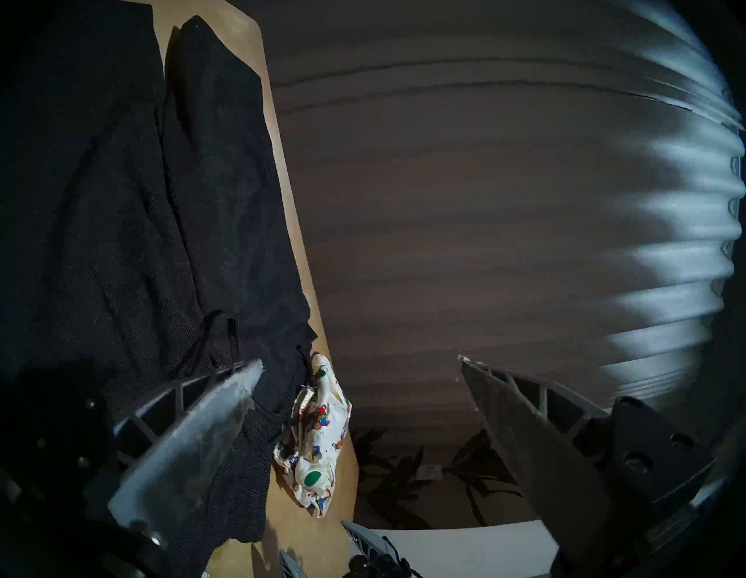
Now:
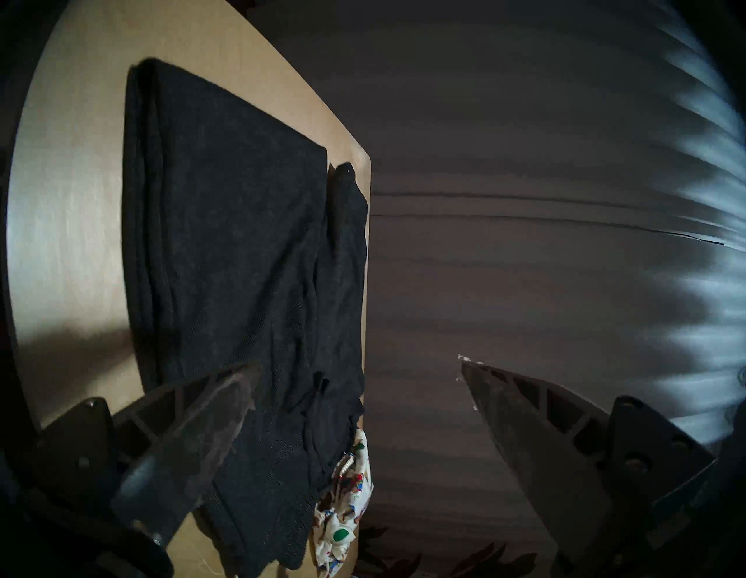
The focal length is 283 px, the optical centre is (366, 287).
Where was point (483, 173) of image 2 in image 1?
[422, 36]
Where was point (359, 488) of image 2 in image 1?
[324, 423]
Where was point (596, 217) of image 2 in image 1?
[557, 78]
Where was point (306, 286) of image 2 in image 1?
[150, 199]
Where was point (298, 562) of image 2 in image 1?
[259, 531]
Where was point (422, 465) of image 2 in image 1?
[406, 365]
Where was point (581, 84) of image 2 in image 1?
out of view
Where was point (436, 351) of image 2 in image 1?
[400, 253]
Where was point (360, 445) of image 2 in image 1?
[321, 373]
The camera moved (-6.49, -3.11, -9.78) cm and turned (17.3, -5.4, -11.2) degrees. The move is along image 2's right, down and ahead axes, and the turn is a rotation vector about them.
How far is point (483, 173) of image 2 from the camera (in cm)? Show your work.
In image 1: (422, 36)
Lens distortion: too large to triangulate
Depth by eye ≈ 100.7 cm
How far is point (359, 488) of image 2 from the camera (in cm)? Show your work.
In image 1: (324, 423)
Lens distortion: too large to triangulate
Depth by eye ≈ 43.1 cm
